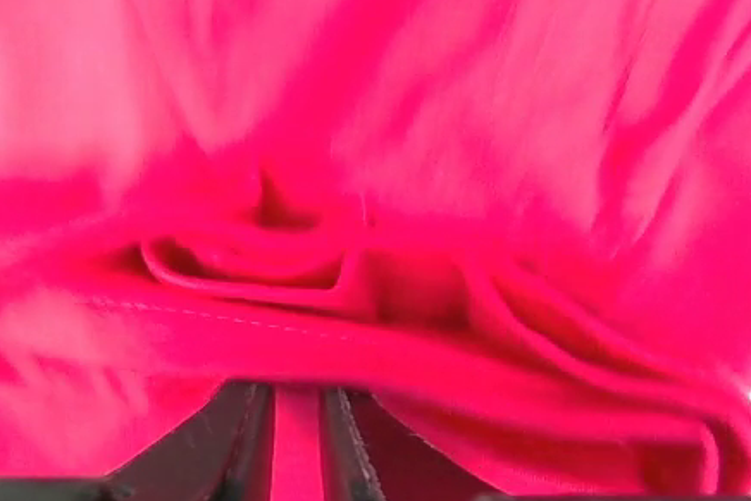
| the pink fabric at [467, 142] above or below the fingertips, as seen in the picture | above |
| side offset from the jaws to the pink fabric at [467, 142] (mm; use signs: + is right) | 34 |
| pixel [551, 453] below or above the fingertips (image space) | below |
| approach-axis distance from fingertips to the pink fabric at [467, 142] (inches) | 1 |
